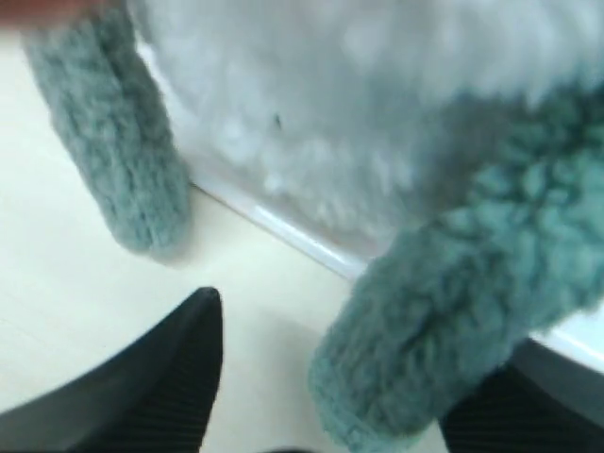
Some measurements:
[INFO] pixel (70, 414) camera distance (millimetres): 62
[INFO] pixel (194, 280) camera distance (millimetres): 173
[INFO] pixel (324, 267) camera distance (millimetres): 165
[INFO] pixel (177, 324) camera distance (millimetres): 95
